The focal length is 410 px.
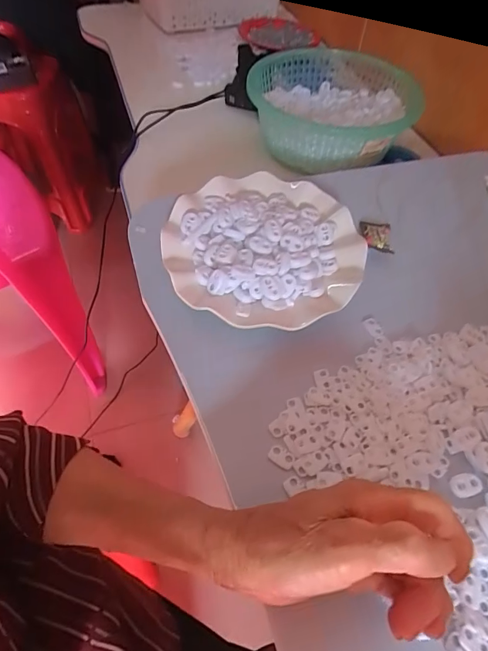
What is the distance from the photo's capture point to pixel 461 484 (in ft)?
0.933

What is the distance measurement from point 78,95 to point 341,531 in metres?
1.760

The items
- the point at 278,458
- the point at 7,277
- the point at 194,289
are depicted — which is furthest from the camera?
the point at 7,277

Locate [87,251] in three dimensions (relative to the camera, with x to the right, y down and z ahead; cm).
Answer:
(-56.8, -26.8, 148.8)

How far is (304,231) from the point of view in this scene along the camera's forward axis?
377 mm

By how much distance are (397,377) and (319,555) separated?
163mm

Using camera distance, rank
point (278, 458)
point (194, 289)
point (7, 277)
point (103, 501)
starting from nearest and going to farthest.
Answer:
point (103, 501), point (278, 458), point (194, 289), point (7, 277)

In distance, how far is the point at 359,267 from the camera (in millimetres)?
365

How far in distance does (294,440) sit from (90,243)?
136.0cm

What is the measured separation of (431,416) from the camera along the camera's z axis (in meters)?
0.309

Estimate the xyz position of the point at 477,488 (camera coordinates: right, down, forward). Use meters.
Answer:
(0.162, 0.113, 0.284)

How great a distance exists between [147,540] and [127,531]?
0.051 ft

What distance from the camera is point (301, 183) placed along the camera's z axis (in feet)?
1.338

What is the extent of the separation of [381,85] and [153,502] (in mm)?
622

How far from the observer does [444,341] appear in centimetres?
34.9

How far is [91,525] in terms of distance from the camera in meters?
0.260

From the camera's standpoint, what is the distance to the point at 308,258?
0.360 m

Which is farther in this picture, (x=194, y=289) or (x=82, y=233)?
(x=82, y=233)

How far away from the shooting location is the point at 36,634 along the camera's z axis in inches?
12.17

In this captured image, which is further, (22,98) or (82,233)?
(82,233)

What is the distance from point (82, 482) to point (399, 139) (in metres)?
0.600

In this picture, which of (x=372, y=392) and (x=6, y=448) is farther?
(x=372, y=392)

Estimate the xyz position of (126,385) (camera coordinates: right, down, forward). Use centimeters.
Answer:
(-33.4, 17.1, 116.7)
